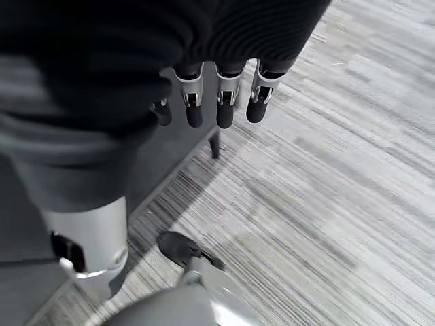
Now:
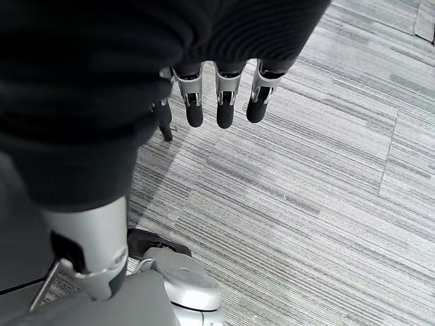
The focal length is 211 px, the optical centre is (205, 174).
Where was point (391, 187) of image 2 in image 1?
out of view
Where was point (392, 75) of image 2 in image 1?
out of view
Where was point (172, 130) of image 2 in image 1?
[221, 149]
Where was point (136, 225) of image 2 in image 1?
[169, 229]
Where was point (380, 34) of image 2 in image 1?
out of view
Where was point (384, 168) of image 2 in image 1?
out of view
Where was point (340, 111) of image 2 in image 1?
[403, 164]
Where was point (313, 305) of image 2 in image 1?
out of view
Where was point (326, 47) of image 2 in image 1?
[401, 92]
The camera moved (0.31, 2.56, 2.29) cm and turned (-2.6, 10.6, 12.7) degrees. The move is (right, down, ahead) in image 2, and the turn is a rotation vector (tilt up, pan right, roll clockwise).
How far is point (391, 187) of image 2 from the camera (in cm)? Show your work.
In image 1: out of view, so can't triangulate
Estimated depth ~ 55.5 cm
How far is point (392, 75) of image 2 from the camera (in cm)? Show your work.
In image 1: out of view, so can't triangulate
Estimated depth ~ 64.9 cm
